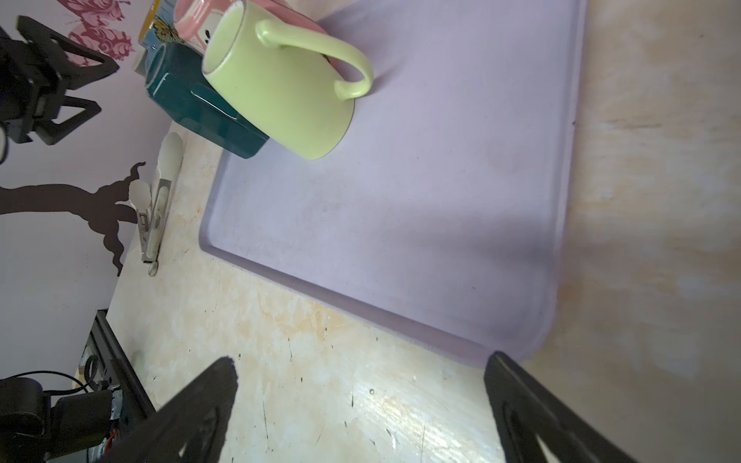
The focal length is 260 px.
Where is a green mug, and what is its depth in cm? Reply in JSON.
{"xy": [266, 68], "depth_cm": 18.3}
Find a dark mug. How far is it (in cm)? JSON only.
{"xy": [178, 89], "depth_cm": 25.1}
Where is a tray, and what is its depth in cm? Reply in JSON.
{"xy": [413, 228], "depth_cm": 17.8}
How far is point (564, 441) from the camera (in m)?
0.06
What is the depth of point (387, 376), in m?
0.17
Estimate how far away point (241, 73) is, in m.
0.18
